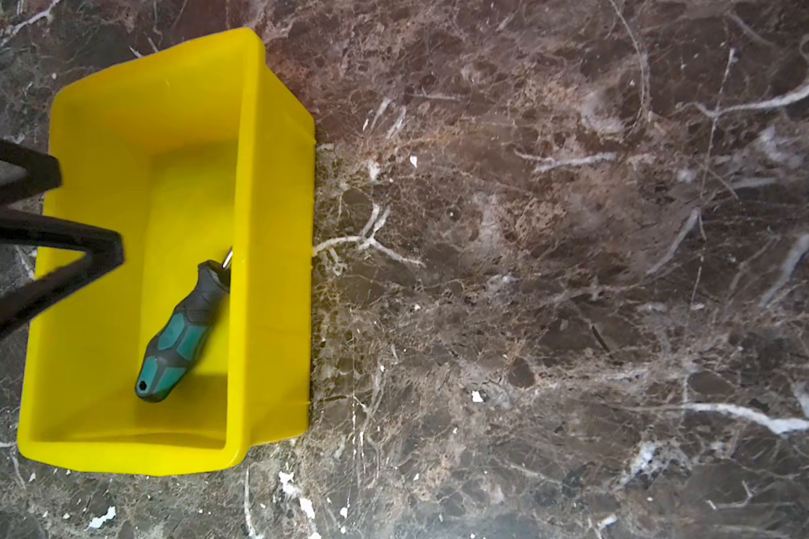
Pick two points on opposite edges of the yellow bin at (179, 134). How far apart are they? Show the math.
Actual size ≈ 23.7 cm
Edges: (161, 474), (175, 46)
Size in pixels = √((175 - 161)² + (474 - 46)²) = 428 px
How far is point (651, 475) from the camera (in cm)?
22.4
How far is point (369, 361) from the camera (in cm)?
28.1
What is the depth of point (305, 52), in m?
0.33
